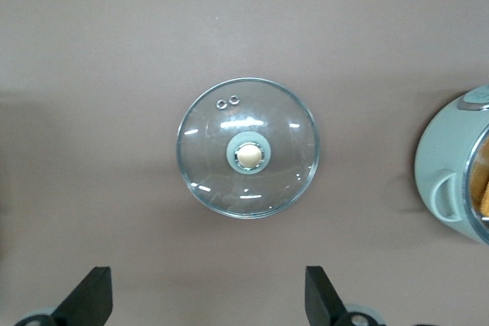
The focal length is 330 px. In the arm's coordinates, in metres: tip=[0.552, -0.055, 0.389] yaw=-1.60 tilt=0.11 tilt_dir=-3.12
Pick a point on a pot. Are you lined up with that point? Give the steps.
Pot: pixel (444, 167)
Spot straight below the gripper: (222, 140)
Gap right in the picture ≈ 0.318 m
Gap up in the picture ≈ -0.030 m
Picture right, in the arm's axes = (cos(yaw), sin(yaw)) = (cos(-1.60), sin(-1.60)) = (-0.029, -1.000)
Picture up, in the arm's axes = (-sin(yaw), cos(yaw)) = (1.000, -0.029)
Move = gap right × picture right + gap up × picture up = 0.318 × (-0.029, -1.000) + (-0.030) × (1.000, -0.029) = (-0.039, -0.317) m
New position = tip + move = (0.552, -0.055) + (-0.039, -0.317) = (0.513, -0.372) m
Distance to move = √((-0.039)² + (-0.317)²) = 0.319 m
Lined up (within 0.02 m)? 0.319 ≥ 0.02, so no
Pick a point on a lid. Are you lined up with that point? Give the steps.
Lid: pixel (248, 147)
Spot straight below the gripper: (222, 140)
Gap right in the picture ≈ 0.042 m
Gap up in the picture ≈ -0.009 m
Picture right, in the arm's axes = (cos(yaw), sin(yaw)) = (cos(-1.60), sin(-1.60)) = (-0.029, -1.000)
Picture up, in the arm's axes = (-sin(yaw), cos(yaw)) = (1.000, -0.029)
Move = gap right × picture right + gap up × picture up = 0.042 × (-0.029, -1.000) + (-0.009) × (1.000, -0.029) = (-0.010, -0.042) m
New position = tip + move = (0.552, -0.055) + (-0.010, -0.042) = (0.542, -0.097) m
Distance to move = √((-0.010)² + (-0.042)²) = 0.043 m
Lined up (within 0.02 m)? 0.043 ≥ 0.02, so no
